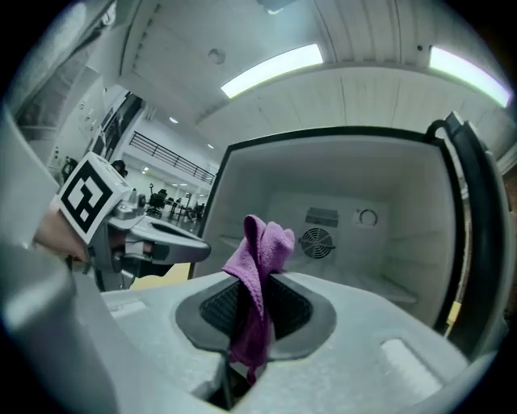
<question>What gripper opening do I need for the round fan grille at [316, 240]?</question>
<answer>8.4 cm.</answer>
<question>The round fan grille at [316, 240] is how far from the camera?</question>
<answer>30.0 cm.</answer>
